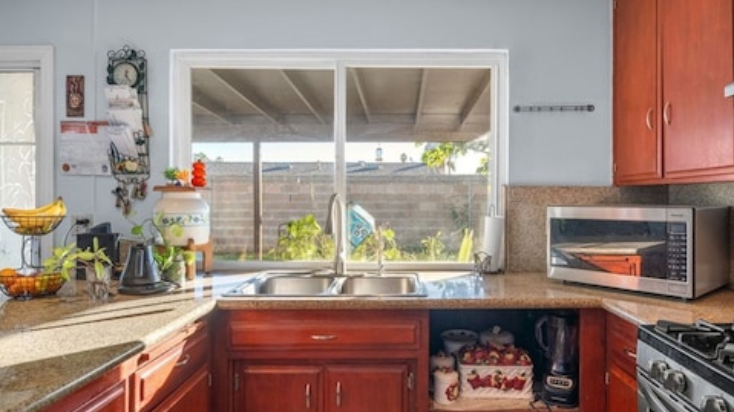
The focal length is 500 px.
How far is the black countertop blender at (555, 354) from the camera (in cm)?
195.5
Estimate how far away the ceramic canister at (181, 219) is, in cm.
229.3
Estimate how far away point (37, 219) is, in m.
1.937
